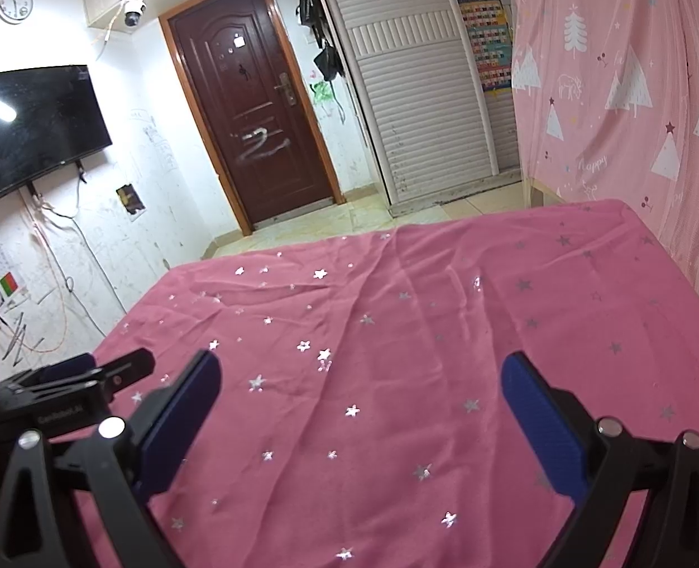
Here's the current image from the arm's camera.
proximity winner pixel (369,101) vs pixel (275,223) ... Pixel (369,101).
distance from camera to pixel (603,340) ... 155 millimeters.
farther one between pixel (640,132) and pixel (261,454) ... Pixel (640,132).
